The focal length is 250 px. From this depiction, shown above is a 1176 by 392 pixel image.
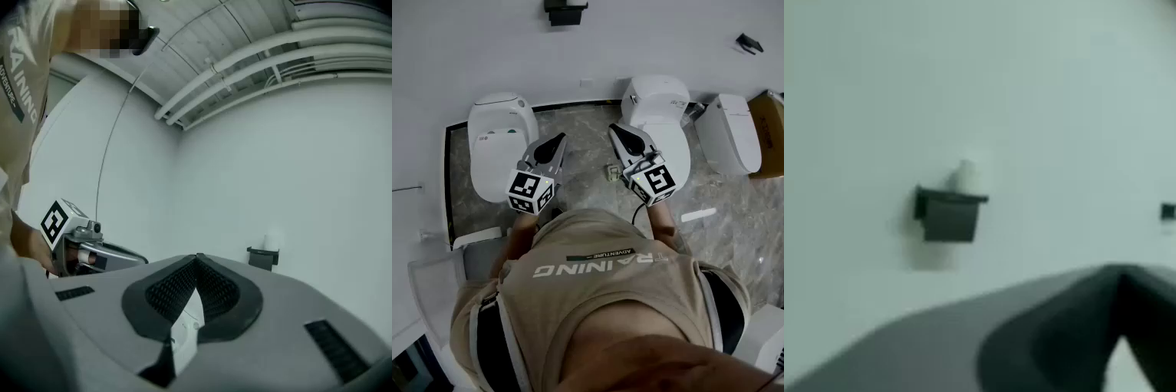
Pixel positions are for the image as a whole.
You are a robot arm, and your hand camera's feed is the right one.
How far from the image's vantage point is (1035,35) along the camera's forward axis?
780 millimetres

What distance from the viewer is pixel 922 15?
68.9 centimetres

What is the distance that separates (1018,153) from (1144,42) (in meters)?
0.896

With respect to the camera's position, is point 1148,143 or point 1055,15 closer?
point 1055,15

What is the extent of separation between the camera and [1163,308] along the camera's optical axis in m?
0.073

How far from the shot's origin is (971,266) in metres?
0.829

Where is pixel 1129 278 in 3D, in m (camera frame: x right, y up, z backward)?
(0.059, -0.039, -0.096)

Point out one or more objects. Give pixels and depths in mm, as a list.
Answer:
- holder [948,212]: 695 mm
- white roll [966,170]: 696 mm

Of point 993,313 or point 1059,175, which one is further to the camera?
point 1059,175

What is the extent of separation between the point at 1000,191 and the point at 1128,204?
1.923 feet

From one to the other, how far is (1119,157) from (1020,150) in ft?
1.497

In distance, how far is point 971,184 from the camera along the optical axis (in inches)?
27.44

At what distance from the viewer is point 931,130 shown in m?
0.748

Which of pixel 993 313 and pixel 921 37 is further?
pixel 921 37

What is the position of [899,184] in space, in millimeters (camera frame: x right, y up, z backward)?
(-214, 27, -747)

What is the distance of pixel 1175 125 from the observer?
1.041 meters

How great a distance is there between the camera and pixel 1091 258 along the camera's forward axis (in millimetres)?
958

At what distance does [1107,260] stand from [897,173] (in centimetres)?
83.3
